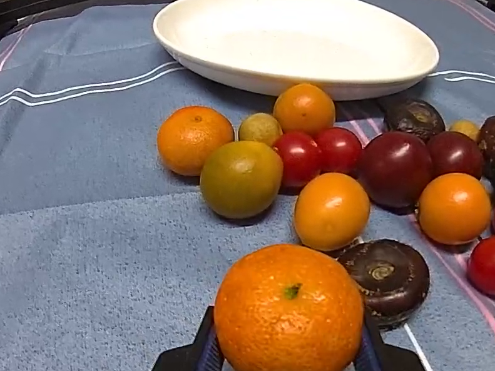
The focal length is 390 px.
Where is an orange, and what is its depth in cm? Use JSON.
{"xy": [286, 312], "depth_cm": 9.5}
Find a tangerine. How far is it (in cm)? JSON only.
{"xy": [304, 106], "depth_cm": 21.6}
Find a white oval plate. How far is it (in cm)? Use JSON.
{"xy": [248, 38], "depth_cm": 33.6}
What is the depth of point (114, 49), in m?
0.329
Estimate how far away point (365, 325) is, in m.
0.106
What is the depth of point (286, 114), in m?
0.217
